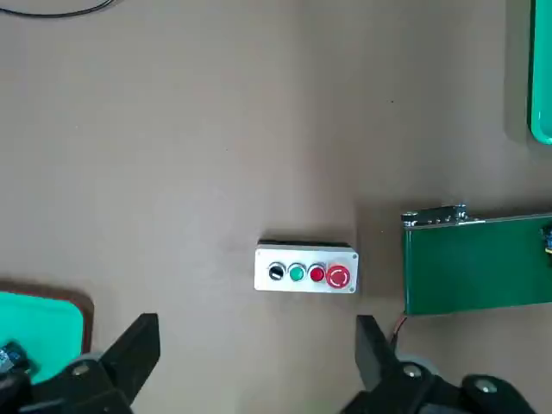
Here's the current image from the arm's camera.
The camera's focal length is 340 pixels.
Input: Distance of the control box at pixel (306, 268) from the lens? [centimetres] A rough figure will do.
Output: 55cm.
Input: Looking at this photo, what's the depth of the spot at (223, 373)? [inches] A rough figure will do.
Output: 26in.
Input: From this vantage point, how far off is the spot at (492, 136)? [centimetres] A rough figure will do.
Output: 59cm.
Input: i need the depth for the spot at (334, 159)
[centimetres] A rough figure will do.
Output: 59cm.
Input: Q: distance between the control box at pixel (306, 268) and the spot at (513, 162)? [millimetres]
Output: 424mm.
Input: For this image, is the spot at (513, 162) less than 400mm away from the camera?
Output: Nope.
